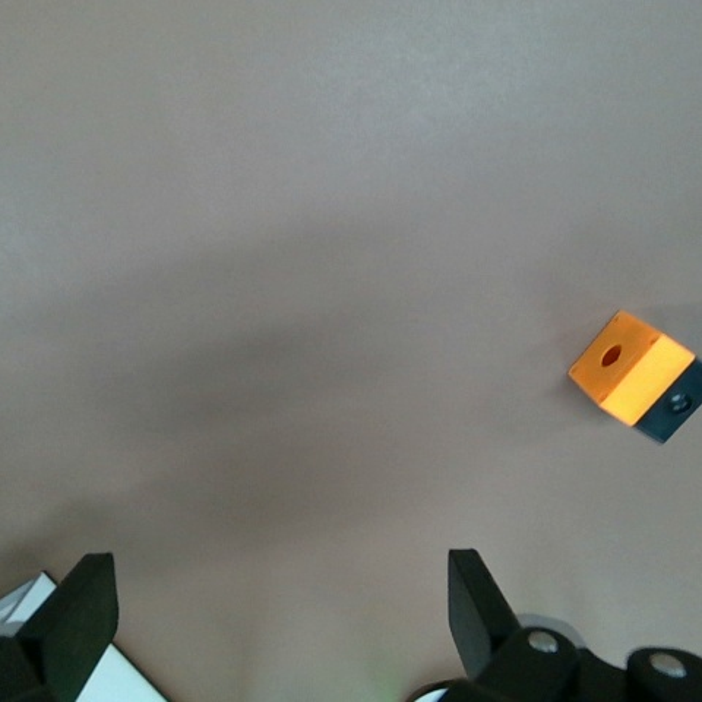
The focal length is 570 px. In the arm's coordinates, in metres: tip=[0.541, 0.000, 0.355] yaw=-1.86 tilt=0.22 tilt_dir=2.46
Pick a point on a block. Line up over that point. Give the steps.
Block: at (639, 373)
Where the gripper would land: (337, 292)
Error right in the image ≈ 0.237 m
Error up in the image ≈ -0.047 m
Image right, in the arm's axes = (cos(yaw), sin(yaw)) = (cos(-1.86), sin(-1.86)) = (-0.285, -0.958)
Image up, in the arm's axes = (-sin(yaw), cos(yaw)) = (0.958, -0.285)
Move = error right × image right + error up × image up = 0.237 × (-0.285, -0.958) + (-0.047) × (0.958, -0.285) = (-0.113, -0.214) m
Goal = tip + move = (0.541, 0.000) + (-0.113, -0.214) = (0.428, -0.214) m
Distance to move = √((-0.113)² + (-0.214)²) = 0.242 m
Already lined up (within 0.02 m)? 0.242 ≥ 0.02, so no
